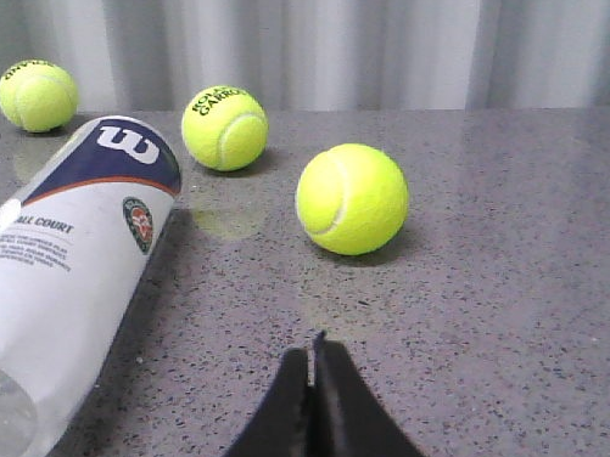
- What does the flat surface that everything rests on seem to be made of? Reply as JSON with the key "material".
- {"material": "stone or a stone-like material"}
- Checking: how far is the point at column 429, row 7 from my camera right now? Give it in cm.
- ~60.7 centimetres
- Camera-to-can at column 52, row 278 range? Give it in cm.
- ~22.9 centimetres
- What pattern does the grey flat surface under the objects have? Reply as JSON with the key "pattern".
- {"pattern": "speckled"}
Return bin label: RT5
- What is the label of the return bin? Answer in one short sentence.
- The return bin's label is RT5.
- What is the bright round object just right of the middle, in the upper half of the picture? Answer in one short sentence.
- It is a tennis ball.
